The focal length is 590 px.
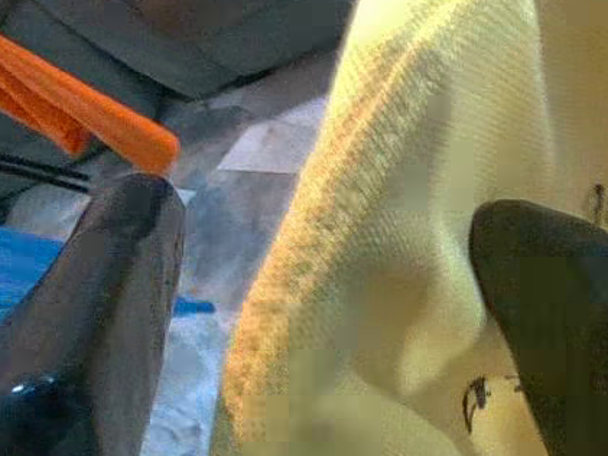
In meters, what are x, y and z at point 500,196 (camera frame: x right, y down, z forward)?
(0.035, -0.006, 0.105)

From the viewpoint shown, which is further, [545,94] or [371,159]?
[545,94]

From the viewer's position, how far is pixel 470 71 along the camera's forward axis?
8.6cm

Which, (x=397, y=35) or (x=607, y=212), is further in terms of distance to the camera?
(x=607, y=212)

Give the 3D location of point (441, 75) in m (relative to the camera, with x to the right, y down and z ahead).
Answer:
(0.019, -0.021, 0.080)

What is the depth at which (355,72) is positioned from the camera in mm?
78

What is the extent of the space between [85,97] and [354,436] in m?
0.91

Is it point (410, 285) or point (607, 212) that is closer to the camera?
point (410, 285)

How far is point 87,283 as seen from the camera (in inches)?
2.62

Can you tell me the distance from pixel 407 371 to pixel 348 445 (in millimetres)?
16

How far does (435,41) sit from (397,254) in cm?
3.1

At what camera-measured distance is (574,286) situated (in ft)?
0.24

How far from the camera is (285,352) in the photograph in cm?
7.8

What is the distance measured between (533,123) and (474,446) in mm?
62

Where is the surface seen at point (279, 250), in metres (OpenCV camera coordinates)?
(-0.003, 0.003, 0.079)

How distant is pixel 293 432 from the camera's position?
8.3cm

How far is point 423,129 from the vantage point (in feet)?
0.27

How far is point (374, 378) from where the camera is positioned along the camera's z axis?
9.7 cm

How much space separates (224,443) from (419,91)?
0.176 ft

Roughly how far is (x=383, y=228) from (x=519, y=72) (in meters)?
0.04

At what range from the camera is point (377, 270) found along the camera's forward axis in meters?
0.08
